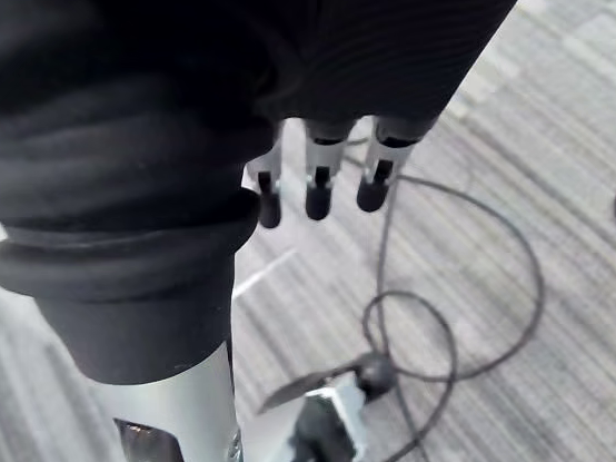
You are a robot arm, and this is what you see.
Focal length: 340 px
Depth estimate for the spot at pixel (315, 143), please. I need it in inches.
5.8 inches

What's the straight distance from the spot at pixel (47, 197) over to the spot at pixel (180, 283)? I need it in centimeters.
2.5 centimeters

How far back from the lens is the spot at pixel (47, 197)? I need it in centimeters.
4.6 centimeters

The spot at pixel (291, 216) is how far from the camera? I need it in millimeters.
531 millimeters

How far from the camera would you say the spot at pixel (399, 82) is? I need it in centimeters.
7.0 centimeters

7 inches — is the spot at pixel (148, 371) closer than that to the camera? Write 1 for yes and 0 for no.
1

